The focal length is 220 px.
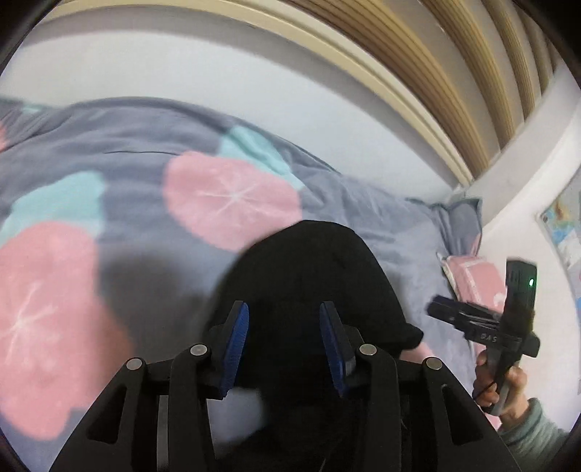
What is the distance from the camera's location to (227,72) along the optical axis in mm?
282

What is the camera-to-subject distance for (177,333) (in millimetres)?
179

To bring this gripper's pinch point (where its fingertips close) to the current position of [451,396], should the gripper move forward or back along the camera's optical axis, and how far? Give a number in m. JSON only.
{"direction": "back", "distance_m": 0.085}

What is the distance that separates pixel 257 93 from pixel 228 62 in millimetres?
83

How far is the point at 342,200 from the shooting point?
43.3 cm

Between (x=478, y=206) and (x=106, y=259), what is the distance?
0.969 m

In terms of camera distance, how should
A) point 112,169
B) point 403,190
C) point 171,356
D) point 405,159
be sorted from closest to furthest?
point 171,356 → point 112,169 → point 405,159 → point 403,190

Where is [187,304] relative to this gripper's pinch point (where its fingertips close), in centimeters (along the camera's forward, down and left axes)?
(7.0, 2.3, 9.8)

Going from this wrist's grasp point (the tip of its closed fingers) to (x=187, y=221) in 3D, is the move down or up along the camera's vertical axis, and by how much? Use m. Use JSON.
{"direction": "up", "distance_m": 0.064}

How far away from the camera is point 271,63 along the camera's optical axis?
28.3 cm

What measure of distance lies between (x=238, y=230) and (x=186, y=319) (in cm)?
13.4

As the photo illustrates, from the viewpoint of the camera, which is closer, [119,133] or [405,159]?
[119,133]

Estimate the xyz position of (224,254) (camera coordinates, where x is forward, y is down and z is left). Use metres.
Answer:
(0.256, 0.010, 0.074)

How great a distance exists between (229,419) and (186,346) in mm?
79

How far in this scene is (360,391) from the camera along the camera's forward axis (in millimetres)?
64

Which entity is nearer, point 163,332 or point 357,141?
point 163,332

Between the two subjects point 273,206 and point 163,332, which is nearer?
point 163,332

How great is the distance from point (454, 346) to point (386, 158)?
0.525m

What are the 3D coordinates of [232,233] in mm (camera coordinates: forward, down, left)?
(277, -16, 70)

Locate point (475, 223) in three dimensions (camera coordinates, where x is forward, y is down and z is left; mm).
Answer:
(582, -79, -663)

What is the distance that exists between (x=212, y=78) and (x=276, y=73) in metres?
0.110

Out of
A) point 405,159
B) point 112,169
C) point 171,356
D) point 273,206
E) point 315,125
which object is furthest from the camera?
point 405,159

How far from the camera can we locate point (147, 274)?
190 mm

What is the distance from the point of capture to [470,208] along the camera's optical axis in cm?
59.0

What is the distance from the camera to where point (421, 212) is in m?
0.616

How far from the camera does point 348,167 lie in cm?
51.6

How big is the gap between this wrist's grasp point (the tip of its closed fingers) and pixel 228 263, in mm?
141
